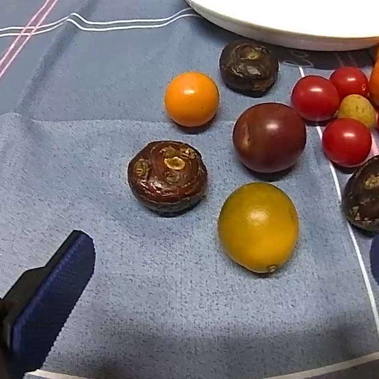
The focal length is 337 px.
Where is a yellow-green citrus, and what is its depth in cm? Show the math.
Location: (257, 227)
Edge pixels: (240, 265), (278, 188)
Span in the image = sqrt((278 - 240)^2 + (265 - 188)^2) = 86 px
Actual span: about 3.9 cm
Depth = focal length * actual span / span in the image = 337 * 3.9 / 86 = 15.3 cm
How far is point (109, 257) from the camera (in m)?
0.16
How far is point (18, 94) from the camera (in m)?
0.24
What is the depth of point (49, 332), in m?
0.07
